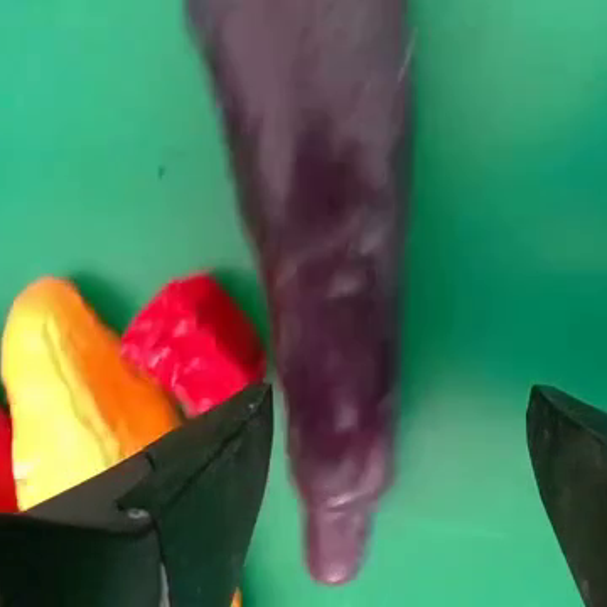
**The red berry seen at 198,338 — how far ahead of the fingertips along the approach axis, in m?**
0.017 meters

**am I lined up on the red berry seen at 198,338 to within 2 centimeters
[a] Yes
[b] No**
[b] No

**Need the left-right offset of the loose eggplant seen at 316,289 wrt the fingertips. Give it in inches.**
0.7 inches left

